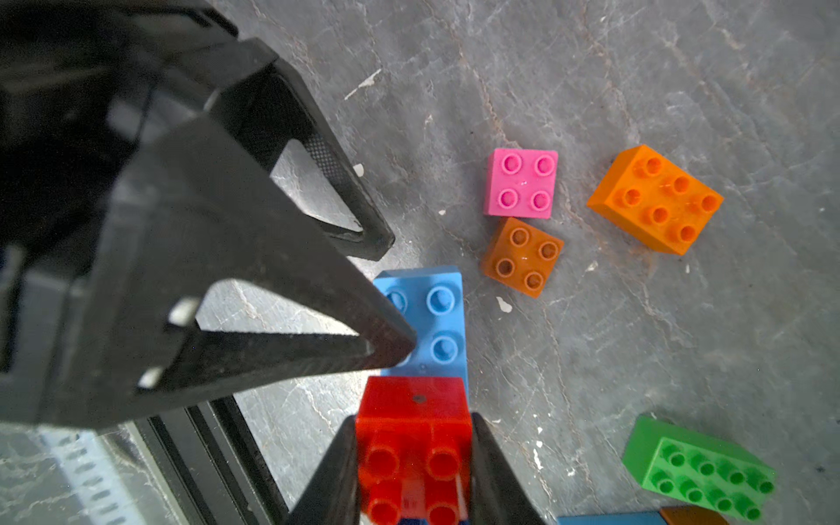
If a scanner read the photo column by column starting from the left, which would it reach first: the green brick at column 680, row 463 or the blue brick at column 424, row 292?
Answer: The blue brick.
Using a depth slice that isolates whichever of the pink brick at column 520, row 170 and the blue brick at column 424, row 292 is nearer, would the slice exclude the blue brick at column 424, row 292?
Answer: No.
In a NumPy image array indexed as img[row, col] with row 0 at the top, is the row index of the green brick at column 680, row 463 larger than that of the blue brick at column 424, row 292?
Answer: Yes.
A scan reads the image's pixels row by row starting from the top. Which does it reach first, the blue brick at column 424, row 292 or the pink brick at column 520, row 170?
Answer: The pink brick.
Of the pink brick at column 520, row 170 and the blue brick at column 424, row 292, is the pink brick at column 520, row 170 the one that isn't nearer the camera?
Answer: Yes.
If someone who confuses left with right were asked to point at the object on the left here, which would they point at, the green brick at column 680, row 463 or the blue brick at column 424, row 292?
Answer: The green brick.
